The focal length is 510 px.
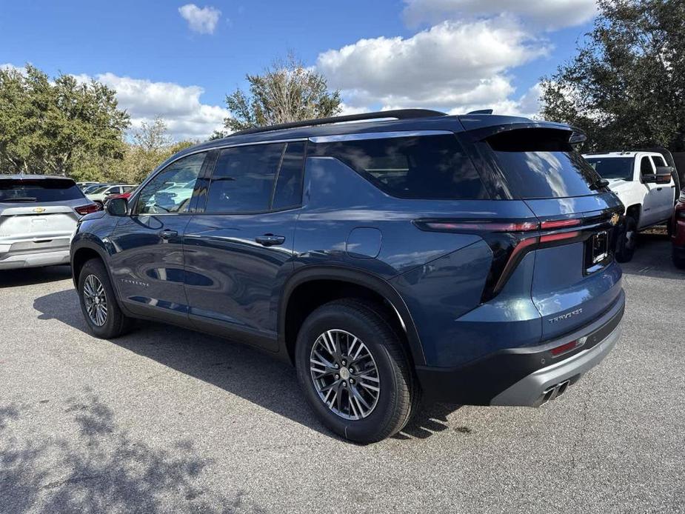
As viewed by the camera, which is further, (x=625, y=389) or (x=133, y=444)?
(x=625, y=389)

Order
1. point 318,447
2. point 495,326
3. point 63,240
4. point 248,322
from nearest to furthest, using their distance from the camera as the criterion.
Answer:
point 495,326, point 318,447, point 248,322, point 63,240

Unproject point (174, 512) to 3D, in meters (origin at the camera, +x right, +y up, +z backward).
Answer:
(-0.83, -1.26, -2.51)

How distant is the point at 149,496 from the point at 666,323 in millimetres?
5141

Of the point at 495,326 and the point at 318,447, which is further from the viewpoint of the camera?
the point at 318,447

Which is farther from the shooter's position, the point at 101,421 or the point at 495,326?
the point at 101,421

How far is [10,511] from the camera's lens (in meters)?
2.53

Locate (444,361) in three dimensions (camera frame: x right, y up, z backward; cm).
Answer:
(53, -54, -266)

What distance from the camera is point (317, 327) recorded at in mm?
3146

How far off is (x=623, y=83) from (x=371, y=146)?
1428cm

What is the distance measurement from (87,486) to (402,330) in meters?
1.90

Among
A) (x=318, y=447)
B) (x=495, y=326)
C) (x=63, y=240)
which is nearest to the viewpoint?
(x=495, y=326)

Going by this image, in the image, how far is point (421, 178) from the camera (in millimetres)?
2775

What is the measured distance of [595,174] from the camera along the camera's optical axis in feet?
11.3

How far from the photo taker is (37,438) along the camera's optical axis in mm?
3240

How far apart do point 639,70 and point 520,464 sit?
1446cm

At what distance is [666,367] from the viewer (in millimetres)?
4098

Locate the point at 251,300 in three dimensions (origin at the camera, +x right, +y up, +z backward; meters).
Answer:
(-0.63, -0.30, -3.54)

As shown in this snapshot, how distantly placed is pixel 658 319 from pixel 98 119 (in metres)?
34.5

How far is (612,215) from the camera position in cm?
310

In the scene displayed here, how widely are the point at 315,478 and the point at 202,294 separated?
1763 mm

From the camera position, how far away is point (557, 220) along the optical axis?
260 centimetres

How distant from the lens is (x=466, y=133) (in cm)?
269
